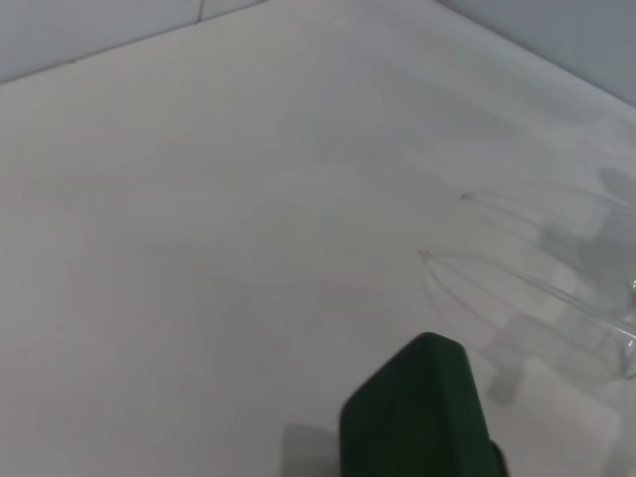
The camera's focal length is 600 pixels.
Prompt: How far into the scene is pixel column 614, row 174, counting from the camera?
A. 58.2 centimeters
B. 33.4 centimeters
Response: A.

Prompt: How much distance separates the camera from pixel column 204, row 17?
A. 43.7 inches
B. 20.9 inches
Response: B.

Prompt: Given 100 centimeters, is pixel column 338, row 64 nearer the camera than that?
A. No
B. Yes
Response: B.

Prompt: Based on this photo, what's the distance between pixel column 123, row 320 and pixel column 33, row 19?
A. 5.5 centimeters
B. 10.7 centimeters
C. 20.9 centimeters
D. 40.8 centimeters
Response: C.

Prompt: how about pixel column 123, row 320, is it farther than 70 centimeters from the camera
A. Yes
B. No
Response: B.

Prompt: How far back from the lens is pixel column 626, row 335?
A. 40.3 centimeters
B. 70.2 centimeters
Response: A.

